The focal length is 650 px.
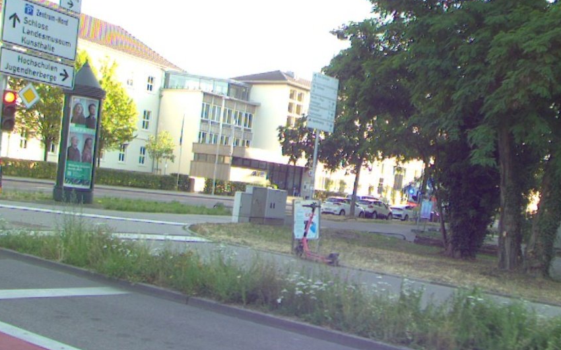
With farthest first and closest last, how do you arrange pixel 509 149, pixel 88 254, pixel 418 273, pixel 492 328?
1. pixel 509 149
2. pixel 418 273
3. pixel 88 254
4. pixel 492 328

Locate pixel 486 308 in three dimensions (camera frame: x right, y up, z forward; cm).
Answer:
(252, -157, 783)

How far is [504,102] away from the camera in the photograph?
13738 mm

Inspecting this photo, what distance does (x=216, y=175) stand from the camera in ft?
219

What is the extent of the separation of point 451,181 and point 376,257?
6009 mm

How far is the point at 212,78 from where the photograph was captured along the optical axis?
262ft

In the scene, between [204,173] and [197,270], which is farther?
[204,173]

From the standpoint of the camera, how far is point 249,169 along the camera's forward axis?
6788 centimetres

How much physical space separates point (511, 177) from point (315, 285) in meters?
9.85

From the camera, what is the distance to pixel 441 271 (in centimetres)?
1492

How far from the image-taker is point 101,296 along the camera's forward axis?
8.86 metres

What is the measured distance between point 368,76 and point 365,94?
2.90 feet

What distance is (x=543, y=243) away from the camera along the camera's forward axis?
1609 cm

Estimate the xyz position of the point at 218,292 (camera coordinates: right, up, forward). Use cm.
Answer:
(-88, -163, 927)

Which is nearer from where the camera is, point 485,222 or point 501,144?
point 501,144

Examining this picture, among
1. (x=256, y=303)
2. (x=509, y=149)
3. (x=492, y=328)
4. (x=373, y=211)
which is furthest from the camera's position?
(x=373, y=211)

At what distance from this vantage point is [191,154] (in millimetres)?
75170

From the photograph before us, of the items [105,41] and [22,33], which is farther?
[105,41]

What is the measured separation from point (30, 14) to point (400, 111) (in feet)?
38.3

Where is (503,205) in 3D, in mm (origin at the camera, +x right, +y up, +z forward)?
(5965, -792, 17258)

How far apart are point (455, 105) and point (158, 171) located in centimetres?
4900

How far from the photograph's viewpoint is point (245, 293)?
344 inches

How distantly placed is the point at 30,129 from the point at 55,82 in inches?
1508
